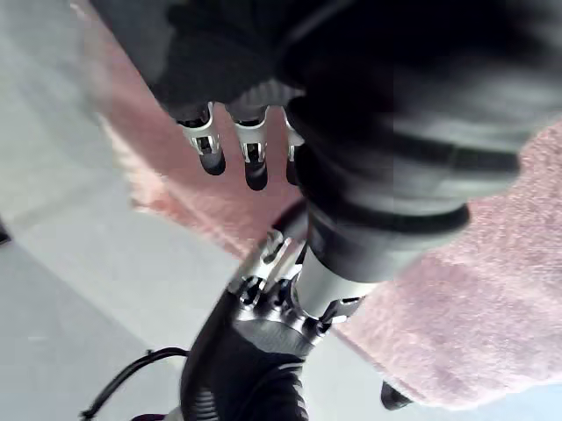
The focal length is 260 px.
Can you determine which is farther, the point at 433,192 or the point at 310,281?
the point at 310,281

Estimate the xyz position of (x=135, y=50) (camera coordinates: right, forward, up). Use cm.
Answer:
(-4.8, 8.4, 5.4)

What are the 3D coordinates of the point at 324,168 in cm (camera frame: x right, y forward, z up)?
(0.9, 6.8, 1.3)

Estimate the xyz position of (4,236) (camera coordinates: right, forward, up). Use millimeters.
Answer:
(-867, 802, -49)

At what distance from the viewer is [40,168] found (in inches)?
22.85

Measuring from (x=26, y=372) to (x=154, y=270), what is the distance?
41.4 centimetres

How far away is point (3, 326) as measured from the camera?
2.212 feet

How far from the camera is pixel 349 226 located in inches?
3.08

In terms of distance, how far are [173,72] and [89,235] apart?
0.782 metres

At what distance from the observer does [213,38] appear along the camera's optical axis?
2.71 inches

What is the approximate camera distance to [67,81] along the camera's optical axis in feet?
1.114

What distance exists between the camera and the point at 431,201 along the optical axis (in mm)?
67

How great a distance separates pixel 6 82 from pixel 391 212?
65.2 cm

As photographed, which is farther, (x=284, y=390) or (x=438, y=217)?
(x=284, y=390)

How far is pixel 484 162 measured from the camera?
59 millimetres

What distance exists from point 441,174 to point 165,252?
0.538m

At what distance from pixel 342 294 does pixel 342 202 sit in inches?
2.40

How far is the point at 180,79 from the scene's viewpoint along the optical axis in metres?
0.091

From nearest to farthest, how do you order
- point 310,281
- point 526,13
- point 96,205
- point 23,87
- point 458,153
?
point 526,13 < point 458,153 < point 310,281 < point 23,87 < point 96,205

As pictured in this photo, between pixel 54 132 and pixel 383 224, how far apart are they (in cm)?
58.1

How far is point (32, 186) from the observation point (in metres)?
0.684

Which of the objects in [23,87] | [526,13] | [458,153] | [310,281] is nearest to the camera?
[526,13]

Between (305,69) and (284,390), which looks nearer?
(305,69)
